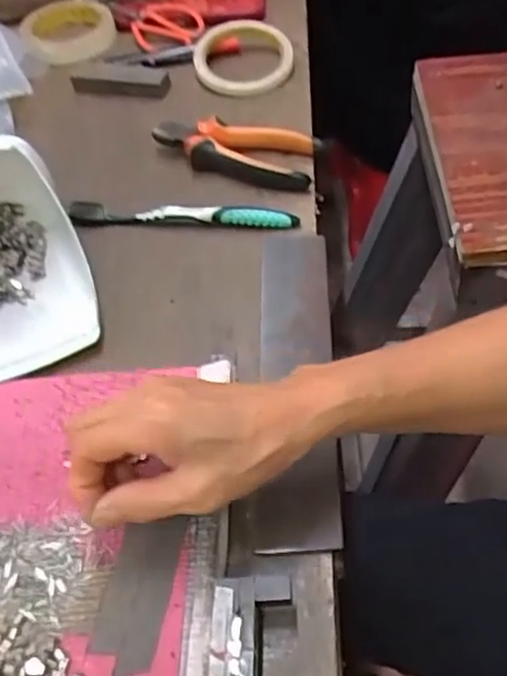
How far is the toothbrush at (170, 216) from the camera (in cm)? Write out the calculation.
Edge pixels: (68, 213), (297, 217)
Real size across the view ≈ 18.5 cm
Size in pixels = sqrt((297 - 68)^2 + (217 - 213)^2) = 229 px
Focal length ≈ 680 px
Distance from the camera = focal length * real size / size in pixels = 680 * 18.5 / 229 = 54.9 cm
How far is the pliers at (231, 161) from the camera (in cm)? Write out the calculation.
Edge pixels: (152, 130), (315, 157)
Real size across the view ≈ 14.4 cm
Size in pixels = sqrt((315 - 152)^2 + (157 - 130)^2) = 165 px
Distance from the camera = focal length * real size / size in pixels = 680 * 14.4 / 165 = 59.3 cm
